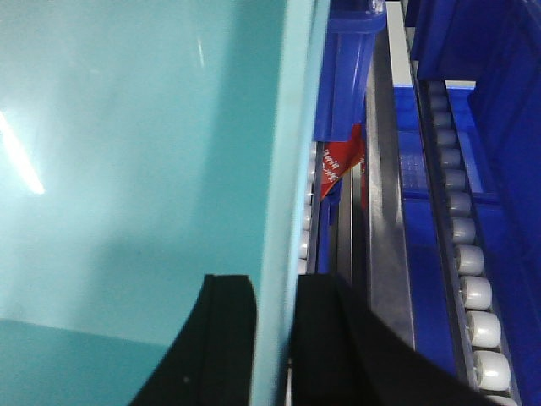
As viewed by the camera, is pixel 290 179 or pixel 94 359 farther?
pixel 94 359

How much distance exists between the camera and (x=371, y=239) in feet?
1.351

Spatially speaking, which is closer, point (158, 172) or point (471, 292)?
point (158, 172)

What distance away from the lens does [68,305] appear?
222mm

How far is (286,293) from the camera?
97 millimetres

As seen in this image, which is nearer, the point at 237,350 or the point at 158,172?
the point at 237,350

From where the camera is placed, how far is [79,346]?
0.726 ft

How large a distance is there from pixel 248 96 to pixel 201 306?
0.176m

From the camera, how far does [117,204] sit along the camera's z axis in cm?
23.1

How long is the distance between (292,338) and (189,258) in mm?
152

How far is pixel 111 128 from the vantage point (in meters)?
0.231

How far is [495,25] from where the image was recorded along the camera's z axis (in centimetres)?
51.4

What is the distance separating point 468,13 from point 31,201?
52.5 cm

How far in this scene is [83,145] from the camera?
0.750 feet

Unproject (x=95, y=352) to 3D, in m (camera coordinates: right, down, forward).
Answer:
(-0.092, 0.085, 0.221)

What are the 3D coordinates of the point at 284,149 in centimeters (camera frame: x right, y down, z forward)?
(0.4, -1.1, 11.2)

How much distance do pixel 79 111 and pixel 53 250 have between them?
75mm

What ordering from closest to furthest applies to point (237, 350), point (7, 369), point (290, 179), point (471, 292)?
1. point (237, 350)
2. point (290, 179)
3. point (7, 369)
4. point (471, 292)

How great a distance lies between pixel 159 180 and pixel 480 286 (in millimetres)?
327

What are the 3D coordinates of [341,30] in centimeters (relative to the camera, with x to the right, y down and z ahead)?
(6.9, -15.4, 40.6)

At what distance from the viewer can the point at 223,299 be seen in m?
0.097

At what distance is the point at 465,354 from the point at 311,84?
345 mm

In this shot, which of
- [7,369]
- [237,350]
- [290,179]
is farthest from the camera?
[7,369]
